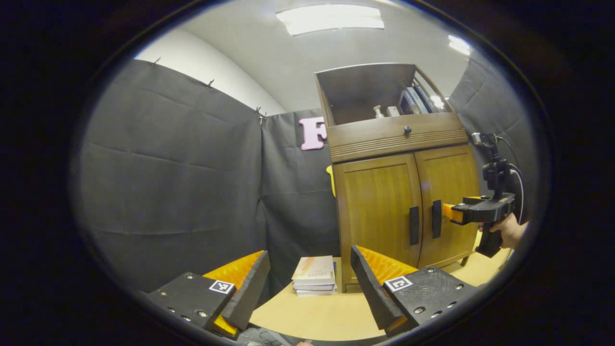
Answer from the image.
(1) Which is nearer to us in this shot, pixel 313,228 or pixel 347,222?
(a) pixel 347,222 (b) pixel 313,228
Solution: a
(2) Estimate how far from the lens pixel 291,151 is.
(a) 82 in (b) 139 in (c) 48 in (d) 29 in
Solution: c
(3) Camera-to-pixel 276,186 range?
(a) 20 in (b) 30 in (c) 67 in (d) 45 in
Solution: d
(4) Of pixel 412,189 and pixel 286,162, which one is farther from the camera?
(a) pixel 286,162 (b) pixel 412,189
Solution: a
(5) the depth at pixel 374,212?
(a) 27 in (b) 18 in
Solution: b
